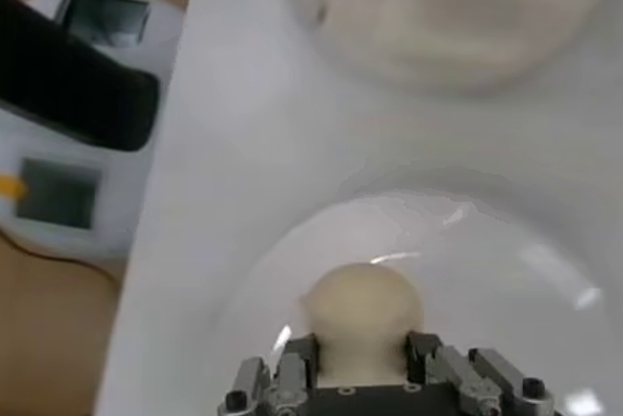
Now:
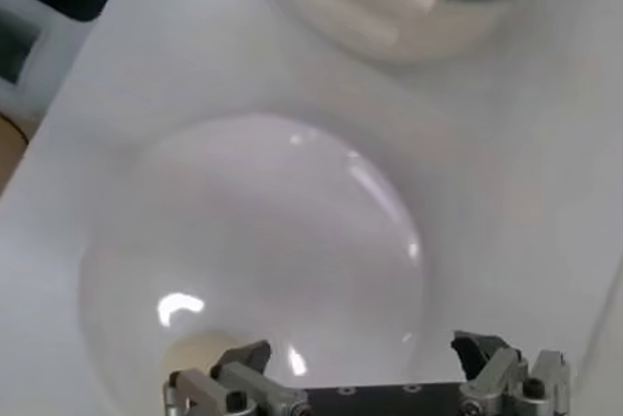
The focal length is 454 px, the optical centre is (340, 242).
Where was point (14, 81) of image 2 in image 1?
[89, 226]
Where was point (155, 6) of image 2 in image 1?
[206, 116]
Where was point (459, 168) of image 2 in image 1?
[599, 177]
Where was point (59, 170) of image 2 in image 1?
[156, 326]
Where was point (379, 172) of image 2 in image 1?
[510, 215]
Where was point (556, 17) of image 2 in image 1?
out of view
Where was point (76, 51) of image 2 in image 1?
[136, 180]
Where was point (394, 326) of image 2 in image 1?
[590, 396]
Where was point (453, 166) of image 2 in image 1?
[592, 178]
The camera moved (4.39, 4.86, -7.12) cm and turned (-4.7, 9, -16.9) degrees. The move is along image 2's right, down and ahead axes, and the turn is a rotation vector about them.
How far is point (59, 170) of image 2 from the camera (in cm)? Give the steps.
Match in image 1: (156, 326)
Lens distortion: small
Corrected for the turn = (156, 326) rotated by (4.7, -9, 16.9) degrees = (56, 222)
Shift in y = 222 − 170 = 52 px
Pixels from centre = 222 − 242 = -20 px
Depth = (focal length × move down − pixels from centre × move ahead) / shift = (454 × 4.86 − (-20) × (-7.12)) / 52 = (2206.44 − 142.4) / 52 = 2064.04 / 52 = 39.7 cm
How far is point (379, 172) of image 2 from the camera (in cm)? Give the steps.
Match in image 1: (510, 215)
Lens distortion: small
Corrected for the turn = (510, 215) rotated by (4.7, -9, 16.9) degrees = (440, 218)
Shift in x = 440 − 379 = 61 px
Pixels from centre = 440 − 340 = 100 px
Depth = (focal length × move right − pixels from centre × move ahead) / shift = (454 × 4.39 − 100 × (-7.12)) / 61 = (1993.06 − (-712)) / 61 = 2705.06 / 61 = 44.3 cm
